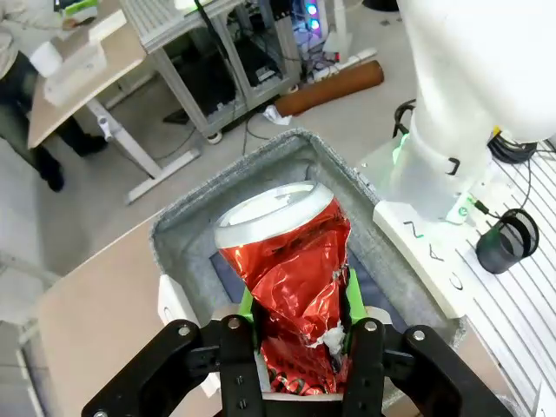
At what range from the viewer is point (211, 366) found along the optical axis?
106mm

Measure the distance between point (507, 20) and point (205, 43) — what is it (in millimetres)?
1661

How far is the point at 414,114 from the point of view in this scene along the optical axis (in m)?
0.38

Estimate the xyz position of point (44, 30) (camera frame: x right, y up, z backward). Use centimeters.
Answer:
(-162.9, 127.2, -148.4)

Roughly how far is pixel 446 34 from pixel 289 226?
0.25 meters

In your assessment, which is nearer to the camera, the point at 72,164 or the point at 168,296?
the point at 168,296

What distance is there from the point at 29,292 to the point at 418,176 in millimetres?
1949

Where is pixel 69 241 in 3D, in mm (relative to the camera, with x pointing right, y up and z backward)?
(-1235, -171, -1575)

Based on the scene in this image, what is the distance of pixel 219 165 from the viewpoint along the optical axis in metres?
1.56

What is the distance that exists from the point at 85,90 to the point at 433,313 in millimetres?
1385

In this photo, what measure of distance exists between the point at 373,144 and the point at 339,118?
23.1 cm

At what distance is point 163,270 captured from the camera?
31.1cm

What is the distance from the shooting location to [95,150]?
1829mm

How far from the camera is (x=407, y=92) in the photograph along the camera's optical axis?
1.50 metres

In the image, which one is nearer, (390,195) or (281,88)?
(390,195)

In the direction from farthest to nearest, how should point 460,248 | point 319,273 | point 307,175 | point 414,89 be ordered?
point 414,89, point 460,248, point 307,175, point 319,273

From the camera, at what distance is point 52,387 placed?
3.911 feet

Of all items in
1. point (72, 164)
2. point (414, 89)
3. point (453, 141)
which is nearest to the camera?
point (453, 141)

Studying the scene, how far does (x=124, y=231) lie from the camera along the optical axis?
1523mm

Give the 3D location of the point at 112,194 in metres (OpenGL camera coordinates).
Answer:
(-0.957, 0.109, -1.650)

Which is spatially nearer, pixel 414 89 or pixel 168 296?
pixel 168 296

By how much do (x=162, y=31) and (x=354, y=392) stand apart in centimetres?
144.0

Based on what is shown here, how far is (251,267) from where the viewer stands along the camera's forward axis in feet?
0.35
